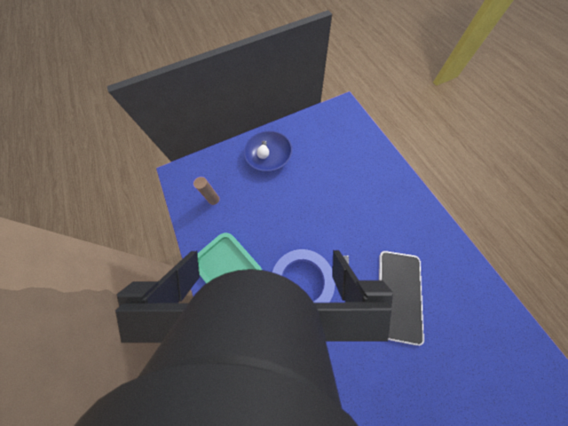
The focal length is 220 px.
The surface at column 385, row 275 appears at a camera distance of 39.7 centimeters.
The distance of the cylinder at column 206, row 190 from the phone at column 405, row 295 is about 40.1 centimeters.
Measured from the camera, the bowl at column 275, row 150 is 51.1 centimeters away.
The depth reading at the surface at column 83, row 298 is 56.5 centimeters.
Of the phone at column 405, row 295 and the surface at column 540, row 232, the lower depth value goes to the phone at column 405, row 295.
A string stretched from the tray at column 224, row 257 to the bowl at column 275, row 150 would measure 26.3 centimeters.
